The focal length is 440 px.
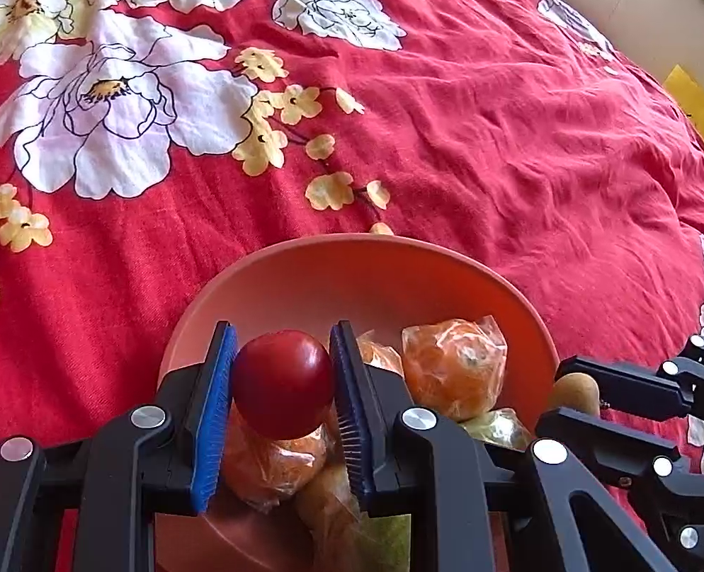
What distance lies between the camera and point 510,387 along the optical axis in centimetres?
17.4

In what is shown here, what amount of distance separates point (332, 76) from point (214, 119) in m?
0.073

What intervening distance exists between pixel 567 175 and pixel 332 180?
0.153 m

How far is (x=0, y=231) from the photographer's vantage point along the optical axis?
0.136 metres

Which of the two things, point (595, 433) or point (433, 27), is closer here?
point (595, 433)

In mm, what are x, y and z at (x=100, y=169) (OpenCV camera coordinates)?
(-111, -51, 166)

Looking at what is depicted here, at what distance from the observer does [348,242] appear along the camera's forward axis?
0.170 m

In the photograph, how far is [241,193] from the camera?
0.186 metres

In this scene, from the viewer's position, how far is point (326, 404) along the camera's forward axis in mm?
111

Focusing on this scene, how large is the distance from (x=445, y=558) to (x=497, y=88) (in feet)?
0.968

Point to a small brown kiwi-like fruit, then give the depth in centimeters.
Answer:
(576,393), 13.9 centimeters

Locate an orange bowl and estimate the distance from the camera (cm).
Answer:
[353,269], 17.2 cm

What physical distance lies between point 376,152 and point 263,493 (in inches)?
6.45

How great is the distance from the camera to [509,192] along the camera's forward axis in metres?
0.233

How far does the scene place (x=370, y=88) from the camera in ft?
0.775

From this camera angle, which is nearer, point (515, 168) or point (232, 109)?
point (232, 109)

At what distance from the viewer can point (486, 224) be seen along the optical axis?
217mm

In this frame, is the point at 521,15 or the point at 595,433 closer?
the point at 595,433

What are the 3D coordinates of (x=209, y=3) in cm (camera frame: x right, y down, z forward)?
(-9.6, -20.3, 25.3)

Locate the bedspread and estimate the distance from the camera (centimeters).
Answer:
(494,134), 25.3 centimeters

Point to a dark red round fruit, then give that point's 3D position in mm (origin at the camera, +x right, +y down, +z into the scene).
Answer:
(283,386), at (-16, 25, 106)
